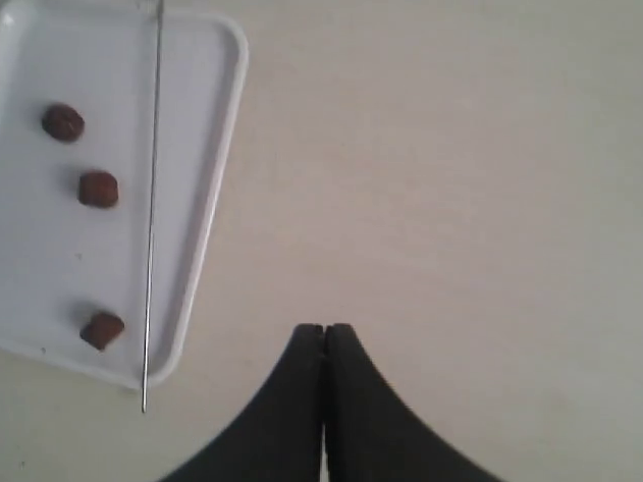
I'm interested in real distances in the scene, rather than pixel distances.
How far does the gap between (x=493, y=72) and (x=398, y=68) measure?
5.5 centimetres

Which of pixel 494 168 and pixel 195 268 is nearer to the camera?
pixel 494 168

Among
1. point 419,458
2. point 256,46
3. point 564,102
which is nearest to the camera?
point 419,458

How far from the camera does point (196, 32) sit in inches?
12.81

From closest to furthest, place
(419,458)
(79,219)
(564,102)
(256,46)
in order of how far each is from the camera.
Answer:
(419,458) → (564,102) → (256,46) → (79,219)

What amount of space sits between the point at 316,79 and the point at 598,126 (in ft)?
0.549

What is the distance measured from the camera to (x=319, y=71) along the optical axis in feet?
1.028

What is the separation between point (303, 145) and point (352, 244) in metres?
0.070

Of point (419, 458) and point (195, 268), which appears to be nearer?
point (419, 458)

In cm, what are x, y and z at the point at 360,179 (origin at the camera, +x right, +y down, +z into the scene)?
(2.4, -3.8, 31.0)

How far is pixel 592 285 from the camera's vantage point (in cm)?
28.9

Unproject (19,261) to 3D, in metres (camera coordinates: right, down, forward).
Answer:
(-0.209, 0.014, 0.351)

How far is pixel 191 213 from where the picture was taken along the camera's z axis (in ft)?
1.071

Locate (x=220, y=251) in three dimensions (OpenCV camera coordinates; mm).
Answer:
(-66, 7, 327)

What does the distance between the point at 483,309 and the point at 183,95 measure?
0.232m

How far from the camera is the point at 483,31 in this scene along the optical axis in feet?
0.972

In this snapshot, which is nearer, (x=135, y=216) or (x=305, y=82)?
(x=305, y=82)

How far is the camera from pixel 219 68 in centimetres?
32.4

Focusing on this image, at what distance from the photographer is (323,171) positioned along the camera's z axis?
1.029 feet

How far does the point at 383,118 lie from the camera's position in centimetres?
30.7

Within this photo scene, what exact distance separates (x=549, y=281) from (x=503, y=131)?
0.091 metres

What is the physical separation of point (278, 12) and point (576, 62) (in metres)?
0.182

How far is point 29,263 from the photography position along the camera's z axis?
35.0 centimetres
